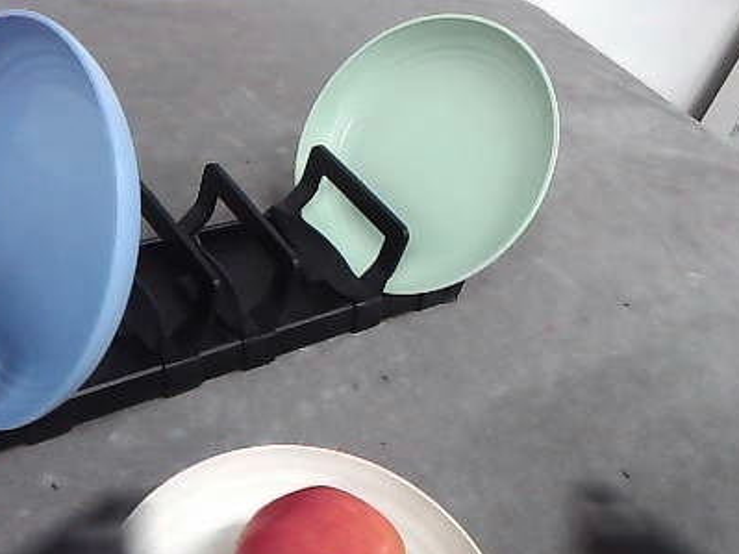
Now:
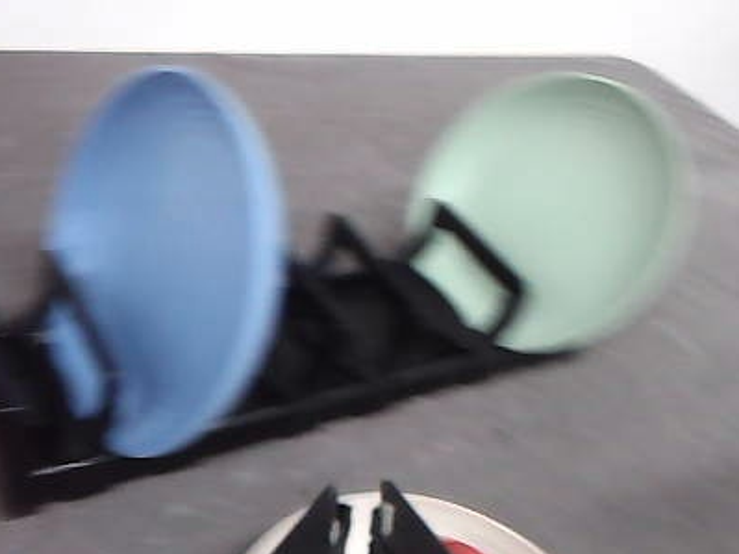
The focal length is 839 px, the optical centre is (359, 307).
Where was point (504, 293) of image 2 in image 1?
[387, 239]
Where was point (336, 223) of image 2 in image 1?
[215, 173]
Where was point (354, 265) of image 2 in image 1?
[235, 217]
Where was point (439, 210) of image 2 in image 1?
[320, 157]
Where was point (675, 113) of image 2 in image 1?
[558, 51]
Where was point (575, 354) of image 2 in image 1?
[458, 296]
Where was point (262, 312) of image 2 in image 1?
[120, 274]
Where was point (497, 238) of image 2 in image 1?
[378, 184]
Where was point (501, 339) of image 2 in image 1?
[385, 285]
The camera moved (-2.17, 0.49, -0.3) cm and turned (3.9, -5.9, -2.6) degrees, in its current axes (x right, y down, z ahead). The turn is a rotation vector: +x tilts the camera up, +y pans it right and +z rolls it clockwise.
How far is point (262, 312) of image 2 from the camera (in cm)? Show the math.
In image 1: (120, 274)
Lens distortion: small
Without the rotation = (120, 274) rotated by (-3.9, 5.9, 2.6) degrees = (212, 323)
Disparity in x = 212 - 262 = -50 px
Pixels from centre = 212 - 359 = -147 px
Depth = (focal length * move right - pixels from centre * move ahead) / disparity = (839 * (-2.17) - (-147) * (-0.3)) / (-50) = (-1820.63 - 44.1) / (-50) = -1864.73 / (-50) = 37.3 cm
